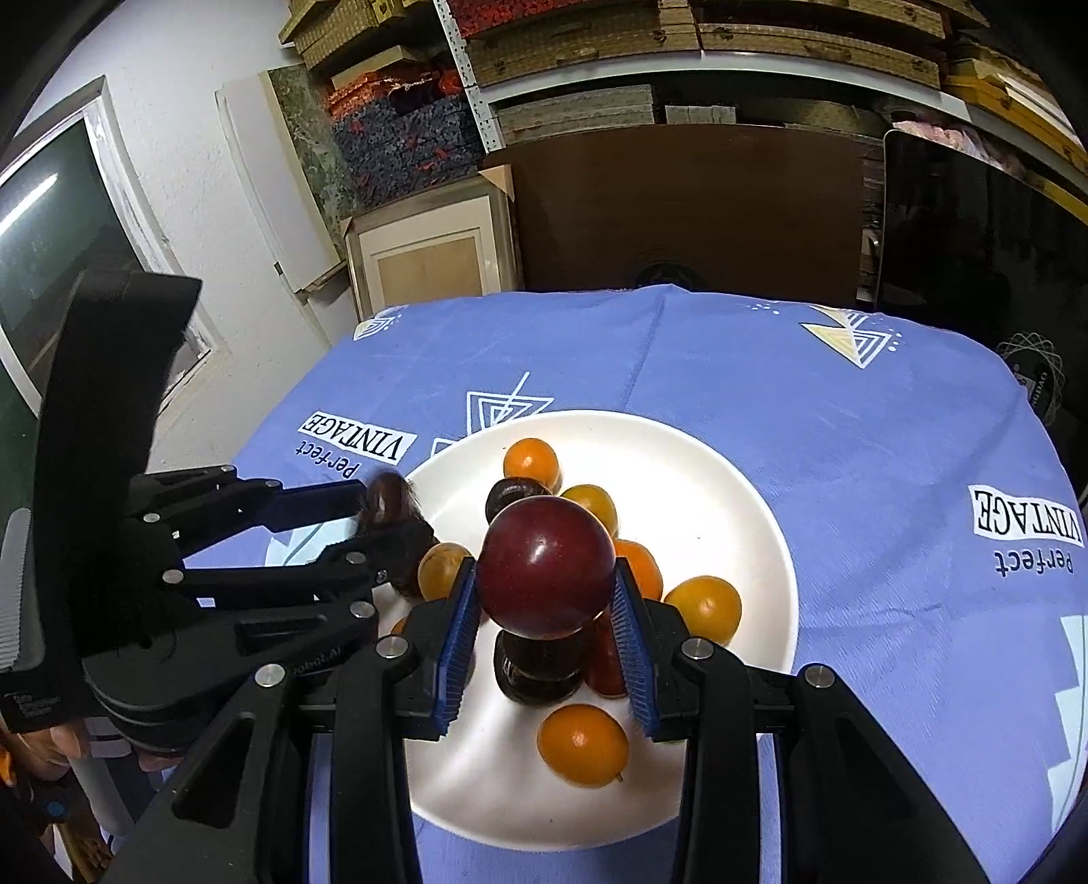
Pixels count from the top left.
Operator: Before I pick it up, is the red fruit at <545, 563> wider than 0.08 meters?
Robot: No
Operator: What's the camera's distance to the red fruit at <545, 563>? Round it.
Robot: 0.10 meters
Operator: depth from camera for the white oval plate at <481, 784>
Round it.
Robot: 0.16 meters
